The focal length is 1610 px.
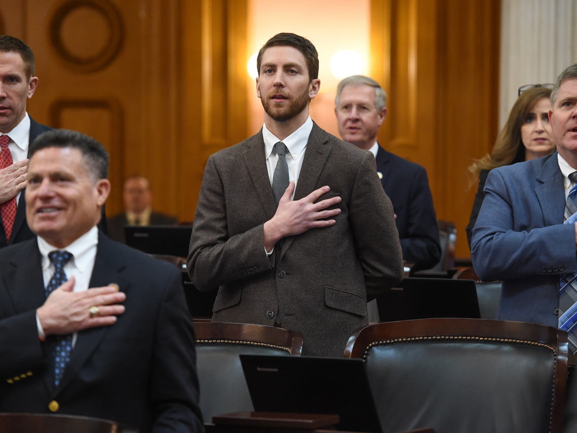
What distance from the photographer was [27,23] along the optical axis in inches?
591

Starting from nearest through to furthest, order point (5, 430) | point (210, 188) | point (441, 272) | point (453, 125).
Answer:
point (5, 430), point (210, 188), point (441, 272), point (453, 125)

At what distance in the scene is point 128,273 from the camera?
3.89 m

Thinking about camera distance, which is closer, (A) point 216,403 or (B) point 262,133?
(A) point 216,403

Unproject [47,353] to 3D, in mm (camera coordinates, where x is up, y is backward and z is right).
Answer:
(-319, -3744, -559)

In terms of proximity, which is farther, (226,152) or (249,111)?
(249,111)

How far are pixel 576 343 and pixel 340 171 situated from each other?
37.9 inches

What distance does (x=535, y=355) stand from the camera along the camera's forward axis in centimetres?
451

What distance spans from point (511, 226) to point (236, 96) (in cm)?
944

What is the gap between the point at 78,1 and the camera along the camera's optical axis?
592 inches

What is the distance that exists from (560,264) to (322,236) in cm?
78

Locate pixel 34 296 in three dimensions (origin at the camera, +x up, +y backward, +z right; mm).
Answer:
(-189, -3830, -602)

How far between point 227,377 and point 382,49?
994 centimetres

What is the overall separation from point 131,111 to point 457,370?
35.8 ft

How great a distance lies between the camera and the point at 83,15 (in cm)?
1509

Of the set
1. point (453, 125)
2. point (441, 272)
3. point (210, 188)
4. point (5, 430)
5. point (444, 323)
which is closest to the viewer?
point (5, 430)

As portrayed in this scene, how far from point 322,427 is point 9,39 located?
3.10m

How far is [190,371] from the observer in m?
3.84

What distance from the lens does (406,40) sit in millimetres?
14446

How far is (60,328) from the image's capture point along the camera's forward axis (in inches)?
144

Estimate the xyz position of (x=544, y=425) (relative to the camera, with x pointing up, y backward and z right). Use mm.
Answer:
(-565, -4367, 693)

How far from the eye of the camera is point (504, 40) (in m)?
13.7
